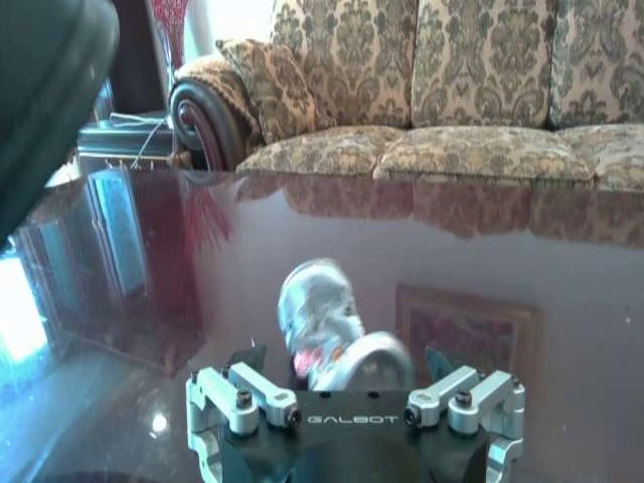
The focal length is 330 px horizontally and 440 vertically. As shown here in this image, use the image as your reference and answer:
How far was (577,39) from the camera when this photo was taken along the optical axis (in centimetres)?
121.5

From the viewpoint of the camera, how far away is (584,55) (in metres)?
1.208

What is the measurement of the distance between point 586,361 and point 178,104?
4.563 ft

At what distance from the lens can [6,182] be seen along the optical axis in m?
0.179

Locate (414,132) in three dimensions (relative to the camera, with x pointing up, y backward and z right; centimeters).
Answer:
(36.9, -140.0, 37.7)

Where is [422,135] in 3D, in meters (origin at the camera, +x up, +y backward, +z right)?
(0.321, -1.250, 0.367)

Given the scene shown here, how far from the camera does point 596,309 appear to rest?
0.292 metres

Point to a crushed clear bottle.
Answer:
(320, 327)

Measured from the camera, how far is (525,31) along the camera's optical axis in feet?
4.227

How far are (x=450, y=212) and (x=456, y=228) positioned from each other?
54 mm

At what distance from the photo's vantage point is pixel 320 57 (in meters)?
1.604

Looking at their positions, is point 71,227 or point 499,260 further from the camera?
point 71,227

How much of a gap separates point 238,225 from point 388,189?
0.274 m

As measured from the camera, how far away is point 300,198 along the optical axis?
590mm

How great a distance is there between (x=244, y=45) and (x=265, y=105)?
0.208m

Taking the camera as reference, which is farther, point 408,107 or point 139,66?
point 139,66

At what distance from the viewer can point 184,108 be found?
4.186ft
